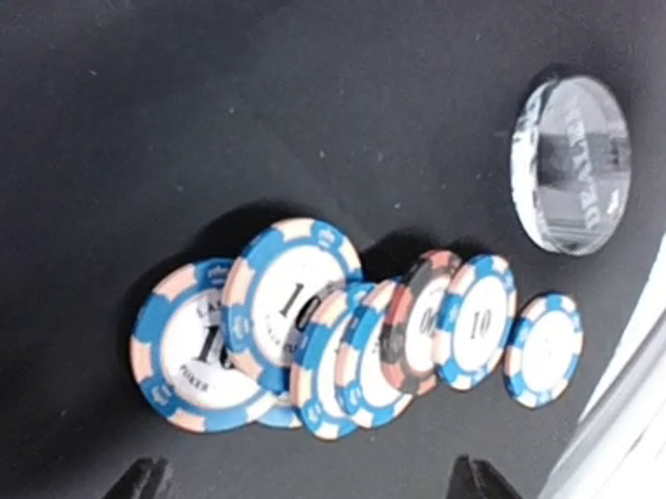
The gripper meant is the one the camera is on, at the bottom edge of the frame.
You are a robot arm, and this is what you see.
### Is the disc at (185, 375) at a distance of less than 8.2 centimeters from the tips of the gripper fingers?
Yep.

